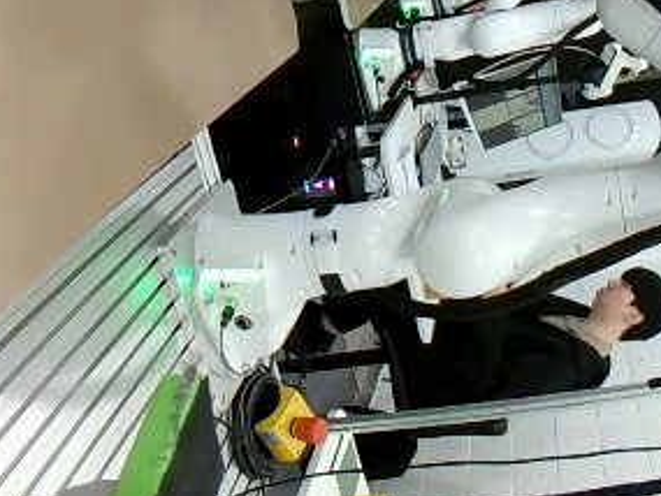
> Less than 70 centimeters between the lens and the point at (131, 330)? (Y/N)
N
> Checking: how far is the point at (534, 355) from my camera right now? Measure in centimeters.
About 258.8 centimeters
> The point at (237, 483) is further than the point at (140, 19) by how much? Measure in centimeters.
About 37.8 centimeters
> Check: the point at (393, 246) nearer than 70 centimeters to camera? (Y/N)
N
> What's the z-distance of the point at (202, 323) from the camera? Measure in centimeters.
About 100.8 centimeters
